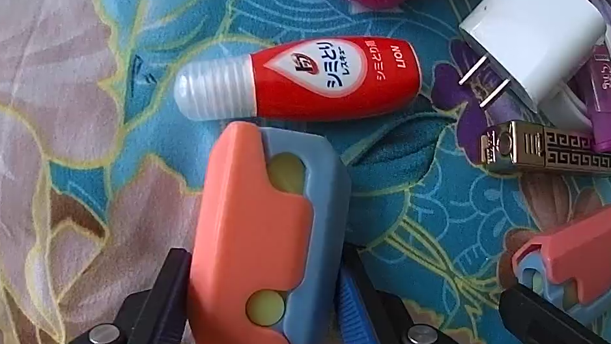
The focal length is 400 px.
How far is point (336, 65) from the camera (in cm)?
11.5
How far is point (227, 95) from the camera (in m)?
0.116
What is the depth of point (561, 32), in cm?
10.0
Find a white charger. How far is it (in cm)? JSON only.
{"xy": [535, 28], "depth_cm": 10.6}
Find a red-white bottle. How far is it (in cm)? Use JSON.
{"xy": [339, 78], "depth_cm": 11.4}
